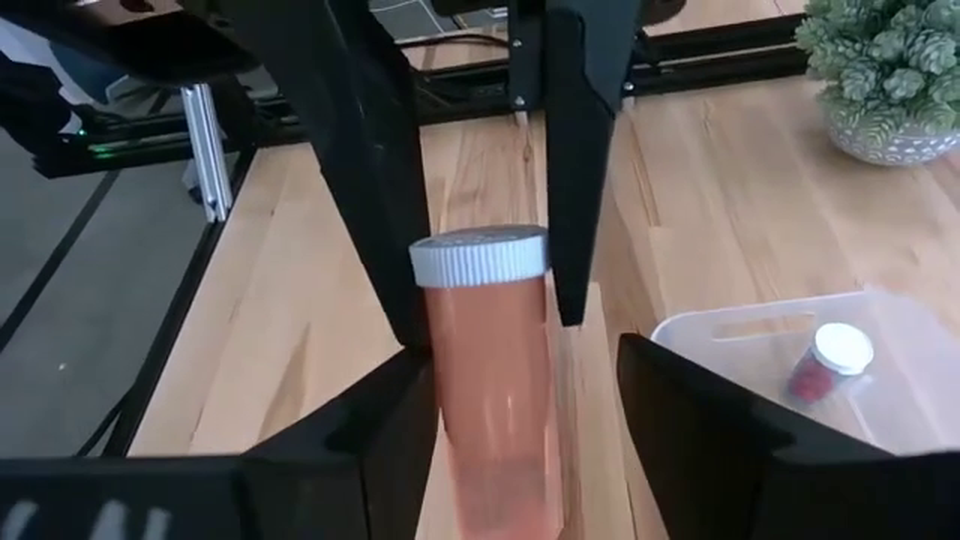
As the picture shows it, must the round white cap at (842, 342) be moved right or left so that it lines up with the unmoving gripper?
left
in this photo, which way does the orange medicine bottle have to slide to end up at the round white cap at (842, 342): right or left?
right
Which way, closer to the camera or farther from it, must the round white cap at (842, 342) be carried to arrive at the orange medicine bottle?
closer
